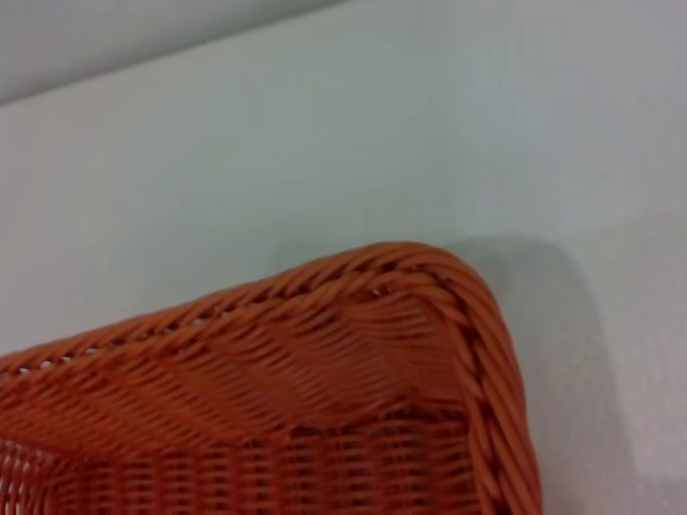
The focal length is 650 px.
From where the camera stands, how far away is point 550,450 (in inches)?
9.51

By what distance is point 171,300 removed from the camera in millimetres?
331

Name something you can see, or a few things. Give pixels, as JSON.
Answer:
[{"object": "orange basket", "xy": [354, 354]}]
